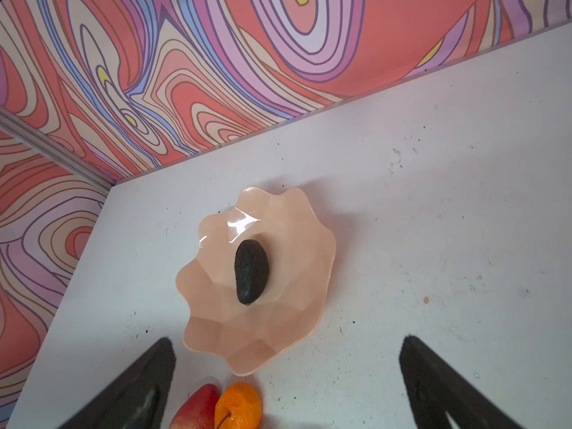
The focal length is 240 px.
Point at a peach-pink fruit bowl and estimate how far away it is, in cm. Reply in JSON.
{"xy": [234, 330], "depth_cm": 34.5}
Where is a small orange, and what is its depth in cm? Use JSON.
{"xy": [238, 405], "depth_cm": 28.9}
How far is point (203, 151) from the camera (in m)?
0.674
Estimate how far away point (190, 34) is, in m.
0.459
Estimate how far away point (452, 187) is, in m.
0.343
